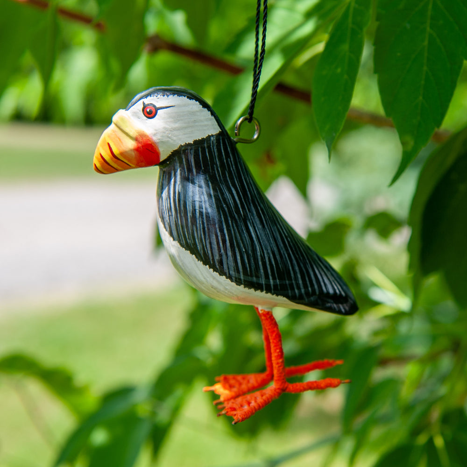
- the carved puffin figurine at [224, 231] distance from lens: 25 centimetres
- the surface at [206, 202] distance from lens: 25 centimetres
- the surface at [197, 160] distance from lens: 25 centimetres
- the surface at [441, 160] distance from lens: 32 centimetres
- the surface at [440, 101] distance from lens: 25 centimetres
